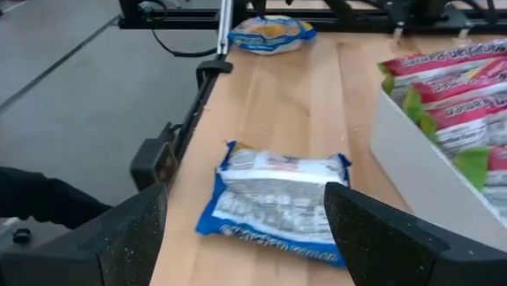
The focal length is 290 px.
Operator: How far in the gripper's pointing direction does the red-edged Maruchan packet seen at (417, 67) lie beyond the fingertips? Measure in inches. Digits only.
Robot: 6.9
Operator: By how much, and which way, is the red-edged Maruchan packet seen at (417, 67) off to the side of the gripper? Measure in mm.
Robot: right: 171
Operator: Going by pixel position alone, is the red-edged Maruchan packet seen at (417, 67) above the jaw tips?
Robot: yes
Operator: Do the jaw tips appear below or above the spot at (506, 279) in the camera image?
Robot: above
